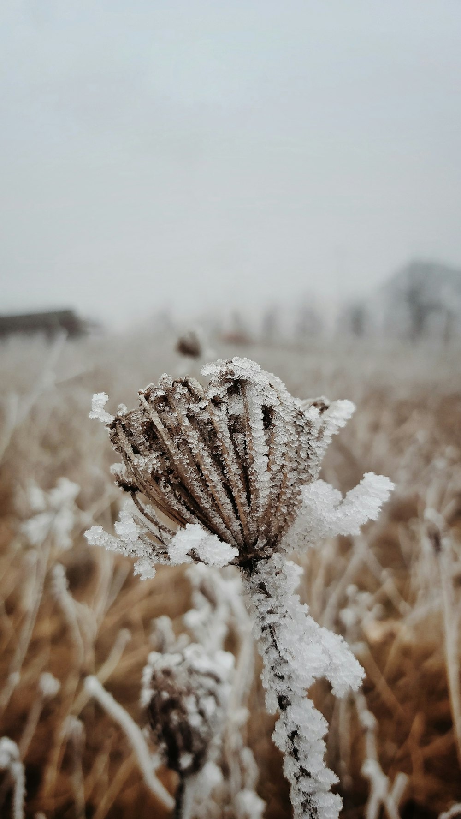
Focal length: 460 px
How long is the dried flower seen at (x=186, y=702) at its longest point in centimeters? Leave out the unit.

3.4

Tell me how far it is between the seed pod seen at (x=221, y=453) and the dried flower seen at (x=186, y=702). Answer in centimeters. Leave out the unit.

7.9

Where along the depth axis is the dried flower seen at (x=186, y=702), counting from the camera in centimeters? Leave out the unit.

11.6

Determine the physical width of the seed pod seen at (x=221, y=453). Answer in centimeters. Leave out the unit.

3.4

For this image, determine the depth of the seed pod seen at (x=221, y=453). Answer in centimeters. Leave out the unit.

7.4

